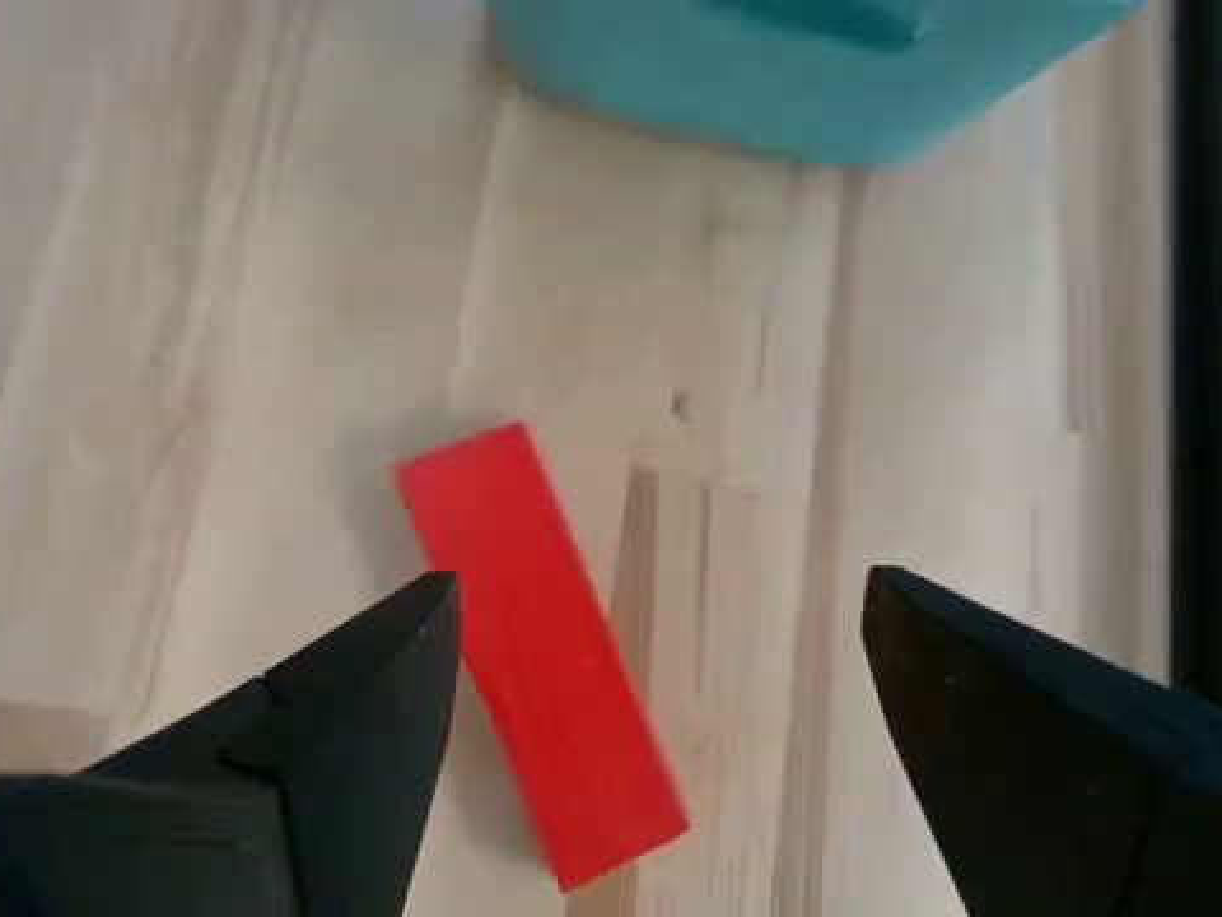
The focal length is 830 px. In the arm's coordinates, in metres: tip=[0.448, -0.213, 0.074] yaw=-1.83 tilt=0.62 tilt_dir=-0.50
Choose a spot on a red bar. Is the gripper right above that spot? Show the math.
Red bar: at (540, 661)
Where the gripper would land: (594, 621)
Gap right in the image ≈ -0.010 m
Gap up in the image ≈ -0.008 m
Image right, in the arm's axes = (cos(yaw), sin(yaw)) = (cos(-1.83), sin(-1.83)) = (-0.256, -0.967)
Image up, in the arm's axes = (-sin(yaw), cos(yaw)) = (0.967, -0.256)
Move = gap right × image right + gap up × image up = -0.010 × (-0.256, -0.967) + (-0.008) × (0.967, -0.256) = (-0.005, 0.012) m
Target = tip + move = (0.448, -0.213) + (-0.005, 0.012) = (0.443, -0.201) m
Length of the move = √((-0.005)² + 0.012²) = 0.013 m
Lined up (within 0.02 m)? 0.013 < 0.02, so yes
